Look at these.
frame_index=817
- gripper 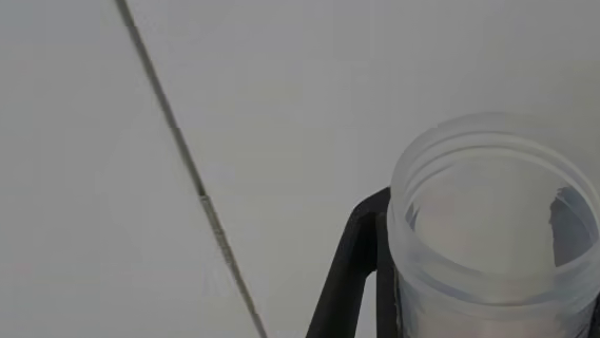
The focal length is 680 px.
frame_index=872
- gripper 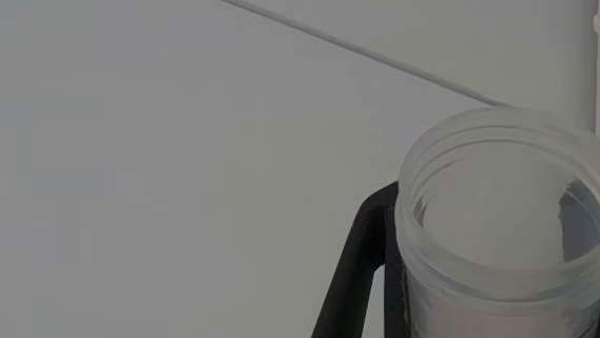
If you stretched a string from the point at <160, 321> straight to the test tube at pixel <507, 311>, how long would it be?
~24.8 centimeters
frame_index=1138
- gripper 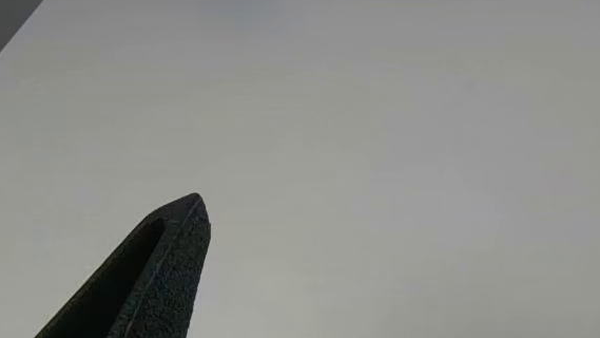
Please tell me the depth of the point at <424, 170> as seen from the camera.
~31.2 centimeters
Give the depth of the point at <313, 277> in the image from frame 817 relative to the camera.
~37.6 centimeters
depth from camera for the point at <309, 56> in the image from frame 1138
~40.2 centimeters
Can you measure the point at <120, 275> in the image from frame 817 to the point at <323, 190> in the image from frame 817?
~11.7 centimeters
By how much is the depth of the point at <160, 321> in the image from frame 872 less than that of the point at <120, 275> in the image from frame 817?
5.6 centimeters
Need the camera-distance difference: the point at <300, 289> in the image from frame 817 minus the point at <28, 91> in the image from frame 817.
~6.9 centimeters
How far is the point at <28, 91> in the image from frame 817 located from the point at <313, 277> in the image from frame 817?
~16.2 centimeters
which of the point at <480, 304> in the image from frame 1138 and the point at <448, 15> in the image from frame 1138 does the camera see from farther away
the point at <448, 15> in the image from frame 1138
